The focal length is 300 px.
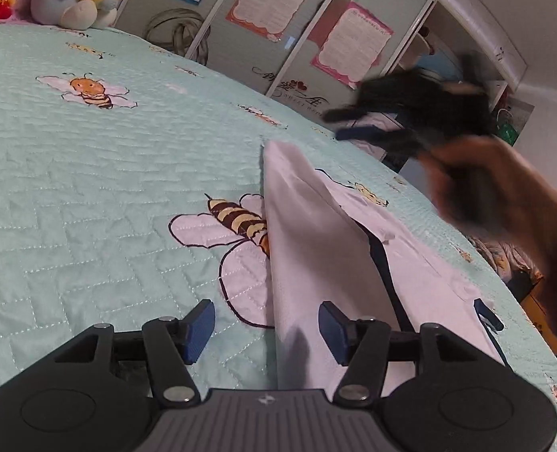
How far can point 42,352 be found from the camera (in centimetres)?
7.9

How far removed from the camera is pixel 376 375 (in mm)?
63

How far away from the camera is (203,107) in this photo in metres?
0.50

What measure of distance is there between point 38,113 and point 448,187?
1.202 ft

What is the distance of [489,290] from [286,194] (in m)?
0.70

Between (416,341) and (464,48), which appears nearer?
(416,341)

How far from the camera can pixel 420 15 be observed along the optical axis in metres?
1.78

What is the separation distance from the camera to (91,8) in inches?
25.67

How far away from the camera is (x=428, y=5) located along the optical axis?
1727mm

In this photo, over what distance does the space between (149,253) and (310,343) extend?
106 mm

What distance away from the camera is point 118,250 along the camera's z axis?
0.15 meters

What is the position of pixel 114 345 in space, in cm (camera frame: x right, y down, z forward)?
(-4.9, 3.6, 7.5)

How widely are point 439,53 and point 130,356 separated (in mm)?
3617

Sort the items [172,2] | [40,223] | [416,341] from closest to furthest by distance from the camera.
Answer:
[416,341] → [40,223] → [172,2]

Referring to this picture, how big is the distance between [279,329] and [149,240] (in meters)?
0.09

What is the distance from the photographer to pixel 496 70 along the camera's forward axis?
2048 millimetres

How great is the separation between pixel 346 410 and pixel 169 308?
109 mm

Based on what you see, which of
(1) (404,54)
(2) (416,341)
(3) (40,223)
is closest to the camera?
(2) (416,341)

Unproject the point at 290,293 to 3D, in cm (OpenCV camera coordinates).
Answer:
(0.8, 4.3, 18.8)

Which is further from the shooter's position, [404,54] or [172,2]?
[404,54]

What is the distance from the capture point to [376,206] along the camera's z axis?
20.78 inches

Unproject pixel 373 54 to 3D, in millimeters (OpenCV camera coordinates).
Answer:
(754, -1343, 1969)

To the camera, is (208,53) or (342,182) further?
(208,53)
